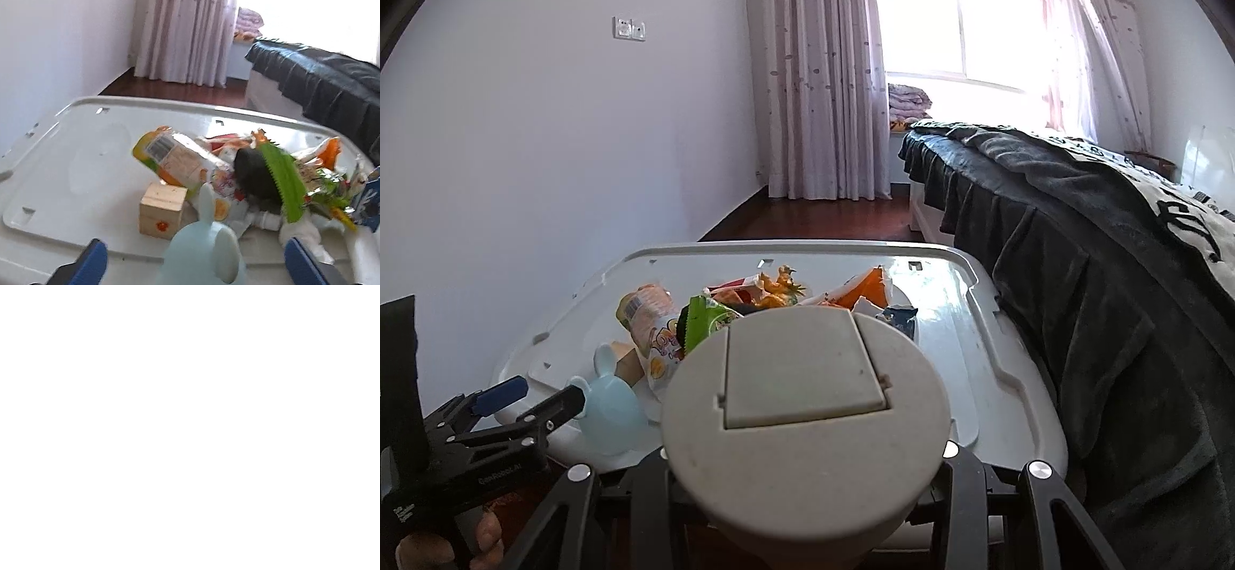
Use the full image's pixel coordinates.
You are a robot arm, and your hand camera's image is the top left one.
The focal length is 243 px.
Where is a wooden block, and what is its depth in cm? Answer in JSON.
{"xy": [162, 211], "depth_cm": 19.6}
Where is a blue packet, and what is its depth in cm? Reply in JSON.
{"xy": [374, 198], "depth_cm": 22.5}
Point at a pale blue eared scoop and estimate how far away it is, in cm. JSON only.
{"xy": [204, 272], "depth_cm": 14.4}
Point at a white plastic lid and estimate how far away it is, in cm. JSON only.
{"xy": [38, 198], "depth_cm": 22.2}
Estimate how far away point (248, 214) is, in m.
0.234
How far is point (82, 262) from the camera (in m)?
0.081
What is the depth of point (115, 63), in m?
1.540
